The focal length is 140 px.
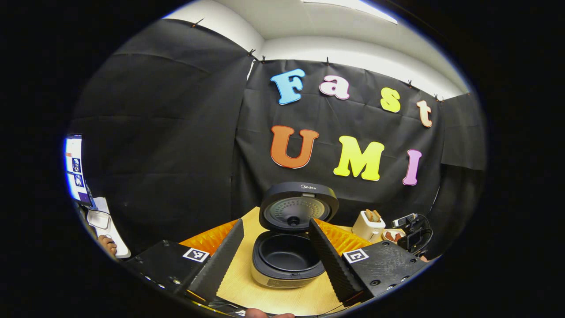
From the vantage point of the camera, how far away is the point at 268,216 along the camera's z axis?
1.297ft

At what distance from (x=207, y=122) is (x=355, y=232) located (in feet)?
3.70

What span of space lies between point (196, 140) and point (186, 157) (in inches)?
4.94

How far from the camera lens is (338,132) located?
0.87 metres

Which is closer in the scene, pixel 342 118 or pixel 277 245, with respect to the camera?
pixel 277 245

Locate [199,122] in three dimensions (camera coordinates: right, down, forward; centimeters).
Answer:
(-48.6, -26.1, 69.8)

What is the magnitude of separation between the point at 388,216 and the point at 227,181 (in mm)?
1223

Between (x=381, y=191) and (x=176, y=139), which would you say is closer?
(x=176, y=139)

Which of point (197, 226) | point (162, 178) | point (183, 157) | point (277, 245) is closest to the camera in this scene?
point (277, 245)

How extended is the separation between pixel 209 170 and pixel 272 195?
2.198ft

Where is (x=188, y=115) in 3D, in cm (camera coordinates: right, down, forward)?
(-52.1, -29.0, 62.4)

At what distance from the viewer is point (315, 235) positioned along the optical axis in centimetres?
11.7

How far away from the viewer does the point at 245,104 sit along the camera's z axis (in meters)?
0.97

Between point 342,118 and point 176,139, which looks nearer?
point 176,139

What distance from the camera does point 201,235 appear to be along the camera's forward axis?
0.09 metres

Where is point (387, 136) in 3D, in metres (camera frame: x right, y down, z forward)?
(0.760, -0.203, 0.785)

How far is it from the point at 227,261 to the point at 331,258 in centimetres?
8.2

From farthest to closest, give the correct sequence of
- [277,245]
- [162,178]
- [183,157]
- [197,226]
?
[197,226] → [183,157] → [162,178] → [277,245]

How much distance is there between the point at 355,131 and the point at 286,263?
3.039ft

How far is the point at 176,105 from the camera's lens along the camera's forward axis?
0.54 m

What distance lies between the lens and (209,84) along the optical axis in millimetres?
676

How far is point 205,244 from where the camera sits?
0.263 ft

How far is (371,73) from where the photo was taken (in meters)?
0.76
